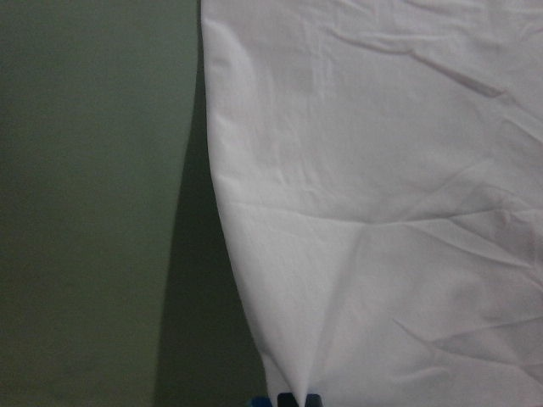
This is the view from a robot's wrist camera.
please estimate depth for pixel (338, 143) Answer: 28.6 centimetres
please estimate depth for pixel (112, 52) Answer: 26.0 centimetres
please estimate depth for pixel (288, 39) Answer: 28.4 centimetres
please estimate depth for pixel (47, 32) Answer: 25.3 centimetres
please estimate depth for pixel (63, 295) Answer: 24.8 centimetres
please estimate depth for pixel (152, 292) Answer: 25.8 centimetres
